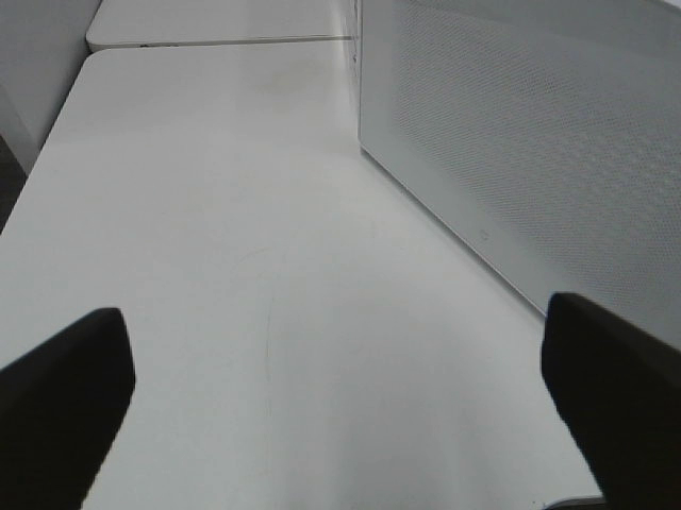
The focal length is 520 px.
Question: Camera distance of the spot at [393, 189]?
Answer: 51.9 centimetres.

Question: How far away does the spot at [165, 360] sit from the point where this was shot?
Answer: 40.3 centimetres.

Question: ok so the spot at [425, 173] and the spot at [66, 156], which one is further away from the camera in this shot
Answer: The spot at [66, 156].

Question: How far is the spot at [126, 423] from where the picture was taken?
Answer: 37.2 centimetres.

Question: What is the true 3D distance from the spot at [165, 360] to the spot at [425, 173]?
Answer: 26.6 centimetres.

